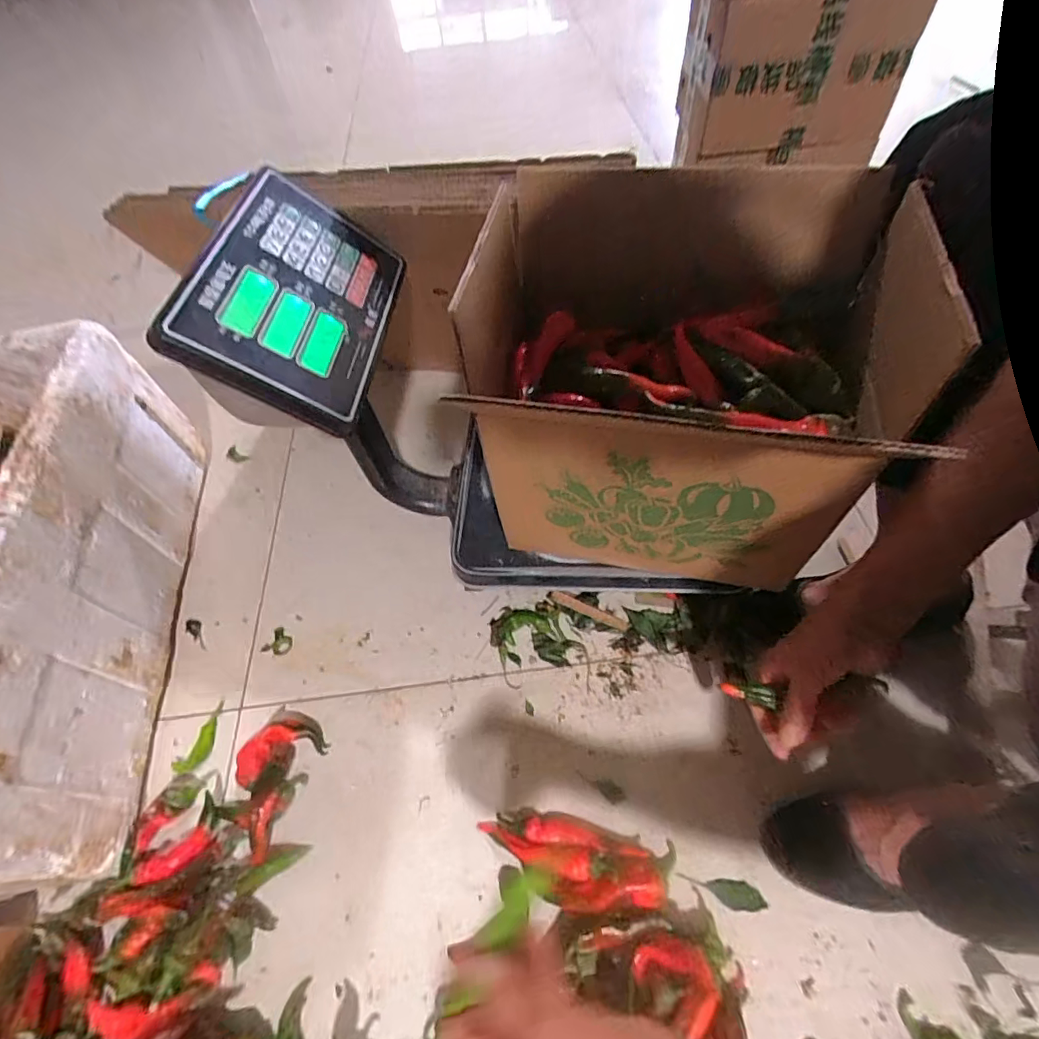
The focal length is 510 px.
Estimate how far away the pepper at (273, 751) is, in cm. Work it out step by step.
Edges: (234, 772), (322, 728)
Actual size ≈ 10.5 cm
Size in the image = √((322 − 234)² + (772 − 728)²) = 98 px
Depth = focal length × actual size ÷ size in the image = 510 × 10.5 ÷ 98 = 54.6 cm
